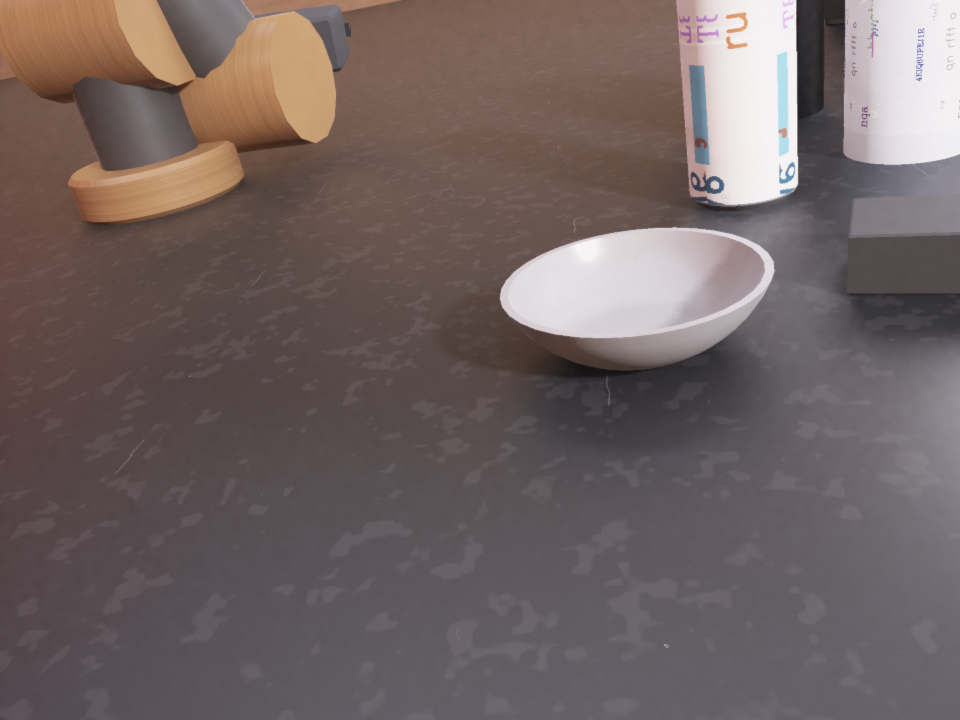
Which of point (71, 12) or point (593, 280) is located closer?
point (593, 280)

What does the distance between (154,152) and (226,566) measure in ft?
1.595

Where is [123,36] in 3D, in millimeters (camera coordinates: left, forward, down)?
(244, 572, -222)

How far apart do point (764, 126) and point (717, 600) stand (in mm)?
271

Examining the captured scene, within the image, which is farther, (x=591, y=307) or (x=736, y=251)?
(x=591, y=307)

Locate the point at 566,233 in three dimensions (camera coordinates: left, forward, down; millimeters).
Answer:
(-45, 433, -66)

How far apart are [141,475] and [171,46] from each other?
0.436 metres

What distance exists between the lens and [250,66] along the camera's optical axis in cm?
62.6

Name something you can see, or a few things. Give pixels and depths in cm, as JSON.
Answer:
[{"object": "bowl", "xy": [638, 295], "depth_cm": 33.6}]

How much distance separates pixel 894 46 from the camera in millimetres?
410

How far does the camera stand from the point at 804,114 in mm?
546

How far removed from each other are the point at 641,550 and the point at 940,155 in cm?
32.9

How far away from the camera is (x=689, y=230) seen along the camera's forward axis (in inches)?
13.05

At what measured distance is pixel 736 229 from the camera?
0.395 metres

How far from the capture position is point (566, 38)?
1.112 m

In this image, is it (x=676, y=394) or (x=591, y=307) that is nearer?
(x=676, y=394)

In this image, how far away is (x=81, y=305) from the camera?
47.5 cm

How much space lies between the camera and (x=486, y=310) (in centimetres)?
36.4
